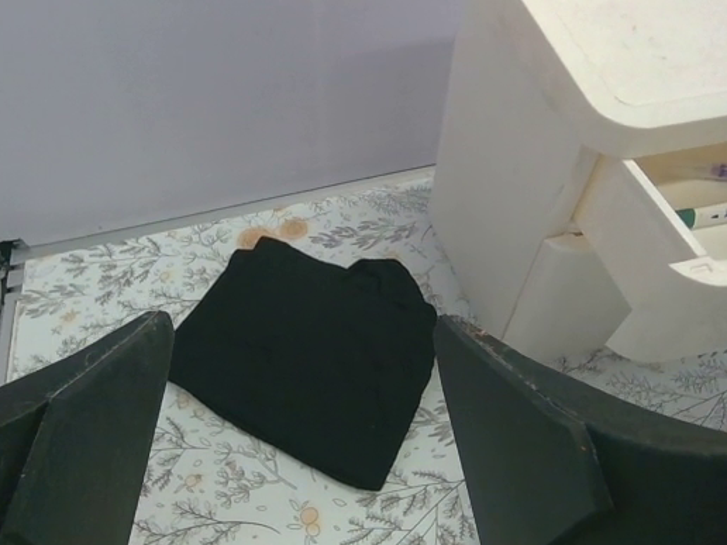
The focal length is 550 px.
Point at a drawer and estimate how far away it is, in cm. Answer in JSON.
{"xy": [692, 285], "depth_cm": 24.2}
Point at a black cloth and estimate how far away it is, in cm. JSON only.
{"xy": [307, 351], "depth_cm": 46.3}
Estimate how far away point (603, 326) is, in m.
0.436
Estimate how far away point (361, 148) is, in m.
0.603
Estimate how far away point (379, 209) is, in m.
0.581
